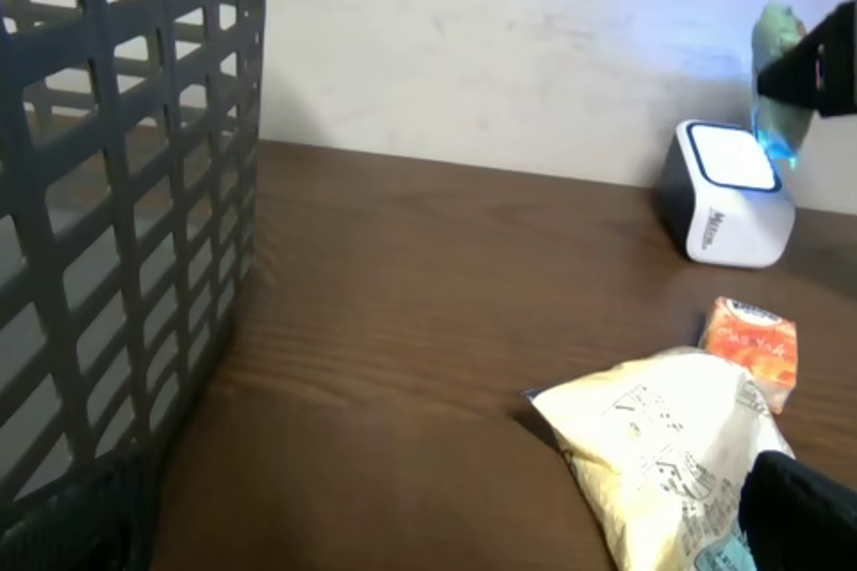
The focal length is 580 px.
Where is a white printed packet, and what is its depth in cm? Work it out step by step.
Location: (663, 425)
Edges: (600, 521), (779, 432)
Size in pixels = √((779 − 600)² + (521 − 432)²) = 200 px
True size ≈ 9.2 cm
Distance from the camera = focal length × true size / size in pixels = 580 × 9.2 / 200 = 26.7 cm
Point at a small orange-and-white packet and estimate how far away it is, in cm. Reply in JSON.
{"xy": [750, 336], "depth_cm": 34.5}
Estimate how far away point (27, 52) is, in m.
0.118
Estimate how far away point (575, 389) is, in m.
0.283
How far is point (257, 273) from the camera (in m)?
0.388
